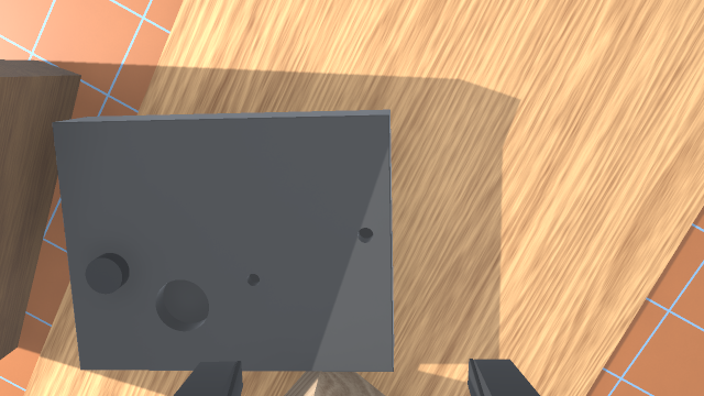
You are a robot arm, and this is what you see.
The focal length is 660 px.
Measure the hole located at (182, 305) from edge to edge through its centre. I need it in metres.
0.025

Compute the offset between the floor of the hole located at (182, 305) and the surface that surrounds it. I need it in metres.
0.010

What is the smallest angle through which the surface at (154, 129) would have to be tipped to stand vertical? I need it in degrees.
90

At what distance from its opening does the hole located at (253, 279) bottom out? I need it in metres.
0.006

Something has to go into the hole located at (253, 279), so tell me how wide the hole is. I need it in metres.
0.006

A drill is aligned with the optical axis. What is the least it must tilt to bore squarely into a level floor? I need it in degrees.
12

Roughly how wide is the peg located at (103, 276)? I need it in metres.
0.017

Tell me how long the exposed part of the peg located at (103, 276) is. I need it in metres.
0.008

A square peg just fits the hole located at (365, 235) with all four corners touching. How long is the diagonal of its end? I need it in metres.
0.007

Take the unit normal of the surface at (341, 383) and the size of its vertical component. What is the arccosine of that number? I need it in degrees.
90

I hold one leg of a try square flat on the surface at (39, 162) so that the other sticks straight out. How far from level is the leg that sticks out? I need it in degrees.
0

